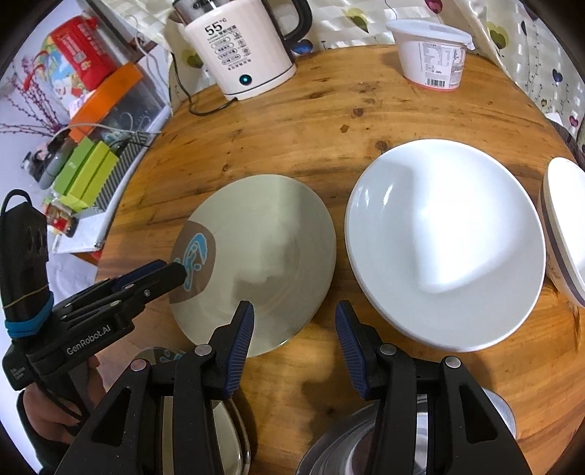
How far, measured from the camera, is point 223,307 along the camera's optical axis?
0.536 feet

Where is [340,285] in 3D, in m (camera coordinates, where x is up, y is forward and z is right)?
(-0.026, 0.151, 0.034)

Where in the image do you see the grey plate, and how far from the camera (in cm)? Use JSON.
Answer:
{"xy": [263, 255], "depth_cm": 17.0}

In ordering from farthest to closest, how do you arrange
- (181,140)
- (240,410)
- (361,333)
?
(181,140) → (240,410) → (361,333)

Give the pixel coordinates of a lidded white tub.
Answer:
[431, 54]

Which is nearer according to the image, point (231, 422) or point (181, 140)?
point (231, 422)

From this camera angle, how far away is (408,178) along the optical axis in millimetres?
105

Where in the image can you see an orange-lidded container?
[110, 92]

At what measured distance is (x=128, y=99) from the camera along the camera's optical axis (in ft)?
1.302

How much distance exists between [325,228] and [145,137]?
1.838ft

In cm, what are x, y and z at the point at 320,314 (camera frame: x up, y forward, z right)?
(-4.5, 14.8, 1.9)

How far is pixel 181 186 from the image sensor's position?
0.266m

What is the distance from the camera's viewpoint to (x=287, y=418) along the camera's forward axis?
0.124m

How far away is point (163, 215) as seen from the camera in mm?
256

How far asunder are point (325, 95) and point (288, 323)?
27.8 cm

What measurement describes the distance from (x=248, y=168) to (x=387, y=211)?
0.173 meters

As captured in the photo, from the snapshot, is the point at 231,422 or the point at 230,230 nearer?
the point at 231,422

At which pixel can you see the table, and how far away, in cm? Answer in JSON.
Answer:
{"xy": [277, 124], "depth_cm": 24.9}

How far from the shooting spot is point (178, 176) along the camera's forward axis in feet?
0.918

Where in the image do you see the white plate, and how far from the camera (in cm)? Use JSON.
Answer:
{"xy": [442, 240], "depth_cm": 11.1}

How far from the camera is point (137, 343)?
19.3 cm

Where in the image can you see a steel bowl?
[421,434]

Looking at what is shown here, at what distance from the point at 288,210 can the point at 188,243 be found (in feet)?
0.323
